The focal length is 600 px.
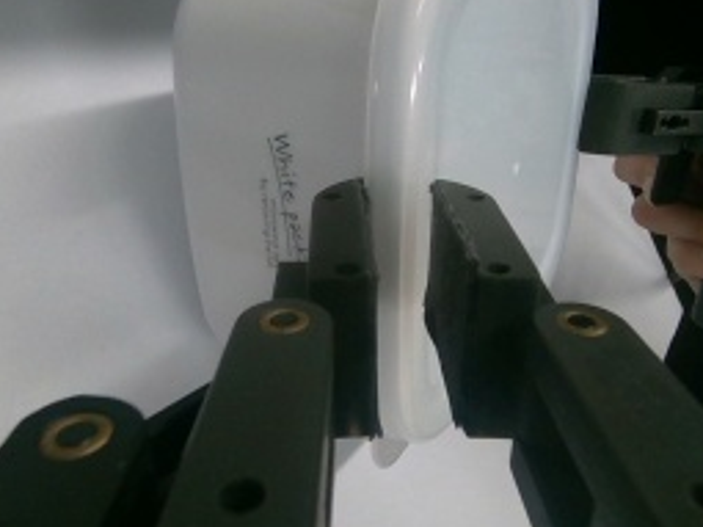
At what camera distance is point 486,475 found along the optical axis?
0.24 m

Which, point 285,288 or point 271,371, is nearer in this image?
point 271,371

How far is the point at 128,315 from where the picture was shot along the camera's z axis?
150mm

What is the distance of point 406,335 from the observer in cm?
11.6

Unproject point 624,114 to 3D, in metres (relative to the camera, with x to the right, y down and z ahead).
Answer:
(0.086, -0.047, 0.187)

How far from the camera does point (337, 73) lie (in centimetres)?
12.0

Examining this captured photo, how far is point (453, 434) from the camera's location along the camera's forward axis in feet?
0.77

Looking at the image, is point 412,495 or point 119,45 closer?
point 119,45

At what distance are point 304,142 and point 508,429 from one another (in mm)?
74

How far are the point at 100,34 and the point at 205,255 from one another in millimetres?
69

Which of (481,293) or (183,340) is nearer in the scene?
(481,293)

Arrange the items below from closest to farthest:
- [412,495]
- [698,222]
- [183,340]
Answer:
1. [183,340]
2. [412,495]
3. [698,222]

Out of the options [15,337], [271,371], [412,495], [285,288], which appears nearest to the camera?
[271,371]

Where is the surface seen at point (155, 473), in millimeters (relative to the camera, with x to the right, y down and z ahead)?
(-20, 22, 63)

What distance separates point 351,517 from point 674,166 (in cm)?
17.7

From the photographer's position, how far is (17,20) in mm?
150

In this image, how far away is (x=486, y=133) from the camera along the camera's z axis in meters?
0.17

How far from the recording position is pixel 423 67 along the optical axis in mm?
112

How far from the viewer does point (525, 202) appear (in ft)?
0.61

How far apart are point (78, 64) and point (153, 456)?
13.1 cm

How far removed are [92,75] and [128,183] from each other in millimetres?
31

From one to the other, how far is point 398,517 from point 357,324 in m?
0.14

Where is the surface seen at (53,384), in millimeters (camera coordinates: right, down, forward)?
(-66, 27, 133)
